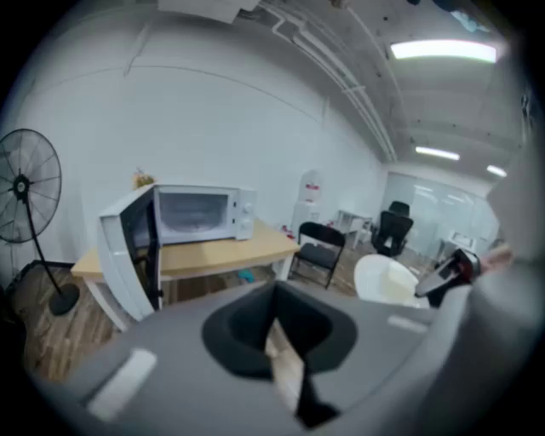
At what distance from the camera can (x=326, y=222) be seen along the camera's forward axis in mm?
2295

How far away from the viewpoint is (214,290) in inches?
40.50

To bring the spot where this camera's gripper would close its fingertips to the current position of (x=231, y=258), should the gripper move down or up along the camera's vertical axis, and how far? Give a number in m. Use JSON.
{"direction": "down", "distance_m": 0.099}

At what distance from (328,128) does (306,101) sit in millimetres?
565

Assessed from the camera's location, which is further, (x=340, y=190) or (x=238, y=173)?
(x=340, y=190)

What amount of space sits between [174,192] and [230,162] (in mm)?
945

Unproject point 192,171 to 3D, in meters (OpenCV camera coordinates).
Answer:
(-0.762, -0.442, 1.056)

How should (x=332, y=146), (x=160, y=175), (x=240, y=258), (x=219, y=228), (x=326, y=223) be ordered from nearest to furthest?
(x=240, y=258) < (x=219, y=228) < (x=160, y=175) < (x=332, y=146) < (x=326, y=223)

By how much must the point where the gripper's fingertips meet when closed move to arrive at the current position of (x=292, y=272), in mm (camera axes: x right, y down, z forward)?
(214, 583, 1332)

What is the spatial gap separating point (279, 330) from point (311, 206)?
139.2 cm

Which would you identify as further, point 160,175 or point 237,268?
point 160,175

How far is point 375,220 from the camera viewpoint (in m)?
3.732

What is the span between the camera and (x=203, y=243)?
20.34 inches

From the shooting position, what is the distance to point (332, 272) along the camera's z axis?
1.071m

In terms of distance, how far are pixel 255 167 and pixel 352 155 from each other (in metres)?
2.187

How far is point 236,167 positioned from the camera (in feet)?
4.124

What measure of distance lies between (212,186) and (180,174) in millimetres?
863

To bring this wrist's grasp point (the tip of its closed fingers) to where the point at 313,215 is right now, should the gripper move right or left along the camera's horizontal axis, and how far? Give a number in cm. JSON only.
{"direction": "right", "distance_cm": 54.5}

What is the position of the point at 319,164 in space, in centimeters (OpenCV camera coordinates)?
(71.7, -83.7, 185.5)

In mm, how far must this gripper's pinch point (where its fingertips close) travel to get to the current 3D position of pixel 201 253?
453

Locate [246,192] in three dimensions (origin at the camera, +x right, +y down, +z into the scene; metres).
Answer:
(-0.116, -0.113, 0.536)

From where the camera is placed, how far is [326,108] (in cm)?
162.6

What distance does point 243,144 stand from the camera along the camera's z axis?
4.029 feet

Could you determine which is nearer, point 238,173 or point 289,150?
point 238,173

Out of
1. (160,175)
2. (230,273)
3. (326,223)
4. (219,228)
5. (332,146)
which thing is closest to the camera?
(219,228)

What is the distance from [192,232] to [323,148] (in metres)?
2.093

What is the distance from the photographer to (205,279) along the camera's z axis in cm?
112.2
